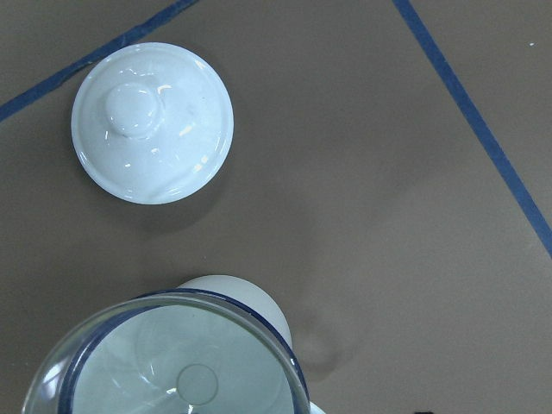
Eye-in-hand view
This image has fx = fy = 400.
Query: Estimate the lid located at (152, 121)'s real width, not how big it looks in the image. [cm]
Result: 10 cm.
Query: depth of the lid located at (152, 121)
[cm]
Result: 24 cm.
